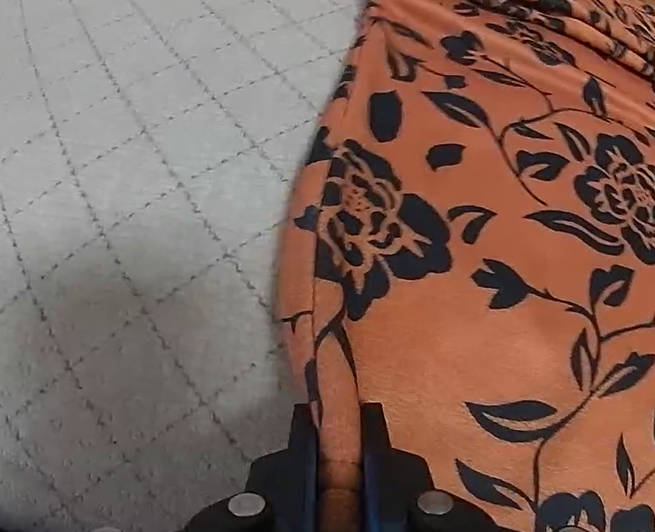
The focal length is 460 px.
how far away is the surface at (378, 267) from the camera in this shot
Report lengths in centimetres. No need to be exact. The camera is 15 cm from the surface at (378, 267).
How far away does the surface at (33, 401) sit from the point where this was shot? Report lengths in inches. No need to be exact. About 5 in from the camera.
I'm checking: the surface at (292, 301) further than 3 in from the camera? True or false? True.
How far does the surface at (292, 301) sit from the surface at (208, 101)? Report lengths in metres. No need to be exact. ~0.11 m
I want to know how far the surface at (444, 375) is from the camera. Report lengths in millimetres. It's about 135 mm away.
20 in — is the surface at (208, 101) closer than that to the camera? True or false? True.
